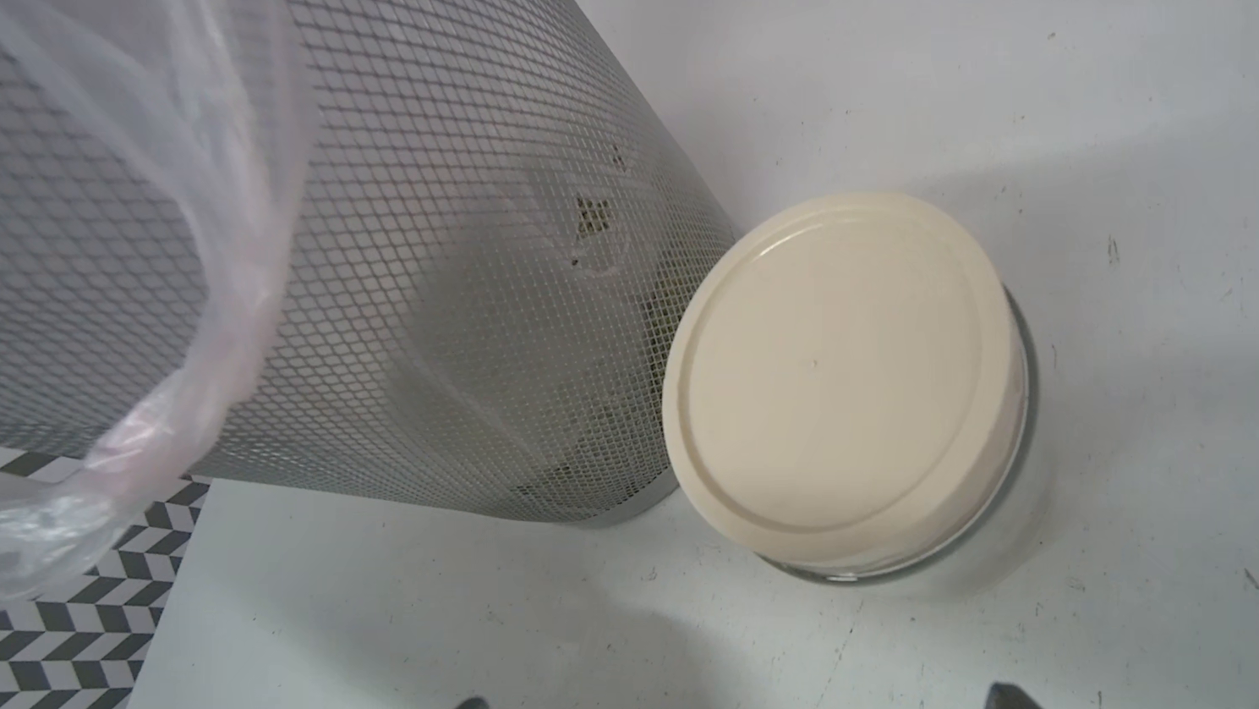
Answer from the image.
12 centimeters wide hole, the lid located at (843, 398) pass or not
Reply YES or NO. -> YES
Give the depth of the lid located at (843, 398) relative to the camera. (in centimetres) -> 12.1
